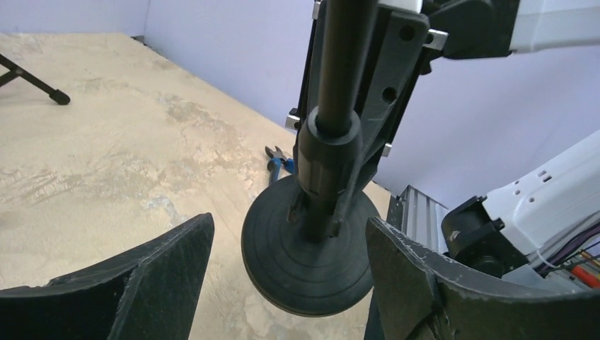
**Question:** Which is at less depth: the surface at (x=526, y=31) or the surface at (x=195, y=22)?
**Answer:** The surface at (x=526, y=31).

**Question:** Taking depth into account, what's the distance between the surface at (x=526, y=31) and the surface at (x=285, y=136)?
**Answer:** 0.454 m.

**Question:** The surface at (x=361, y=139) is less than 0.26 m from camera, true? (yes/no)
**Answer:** Yes.

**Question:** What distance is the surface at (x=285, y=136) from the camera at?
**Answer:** 0.633 m.

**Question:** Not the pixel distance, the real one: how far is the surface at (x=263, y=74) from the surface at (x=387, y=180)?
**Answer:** 0.368 m.

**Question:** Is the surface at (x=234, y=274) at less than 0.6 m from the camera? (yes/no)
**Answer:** Yes.

